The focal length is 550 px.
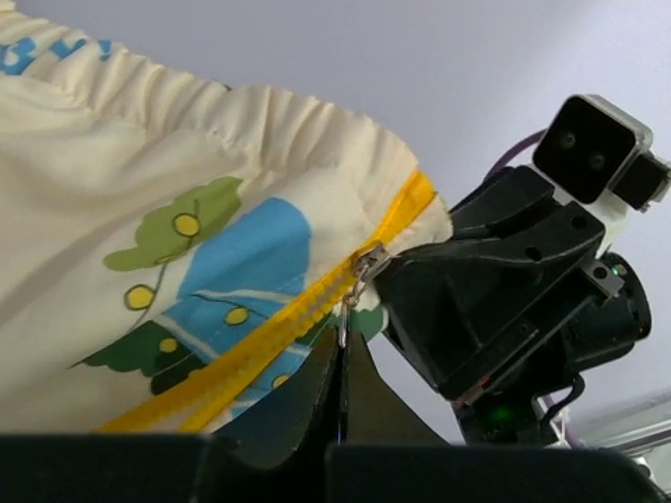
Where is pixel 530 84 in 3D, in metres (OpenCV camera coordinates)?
(0.236, -0.202, 0.655)

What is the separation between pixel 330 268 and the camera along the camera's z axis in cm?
17.8

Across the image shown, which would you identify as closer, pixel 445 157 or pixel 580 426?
pixel 445 157

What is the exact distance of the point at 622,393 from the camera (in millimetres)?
837

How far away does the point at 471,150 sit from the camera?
0.676m

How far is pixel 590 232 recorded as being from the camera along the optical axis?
0.741 feet

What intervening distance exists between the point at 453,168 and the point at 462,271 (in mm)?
504

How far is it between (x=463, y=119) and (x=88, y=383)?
0.580 metres

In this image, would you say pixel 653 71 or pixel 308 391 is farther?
pixel 653 71

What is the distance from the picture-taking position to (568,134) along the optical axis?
0.268 meters

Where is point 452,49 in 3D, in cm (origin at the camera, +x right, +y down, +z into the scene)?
(13.5, -23.3, 63.3)

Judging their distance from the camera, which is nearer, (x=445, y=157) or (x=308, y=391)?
(x=308, y=391)

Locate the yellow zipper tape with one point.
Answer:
(255,356)

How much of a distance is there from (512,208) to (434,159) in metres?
0.467

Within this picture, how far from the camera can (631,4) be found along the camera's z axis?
639mm

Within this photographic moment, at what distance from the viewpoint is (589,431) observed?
33.63 inches

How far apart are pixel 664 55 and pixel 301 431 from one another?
0.766m

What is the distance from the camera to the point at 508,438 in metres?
0.328
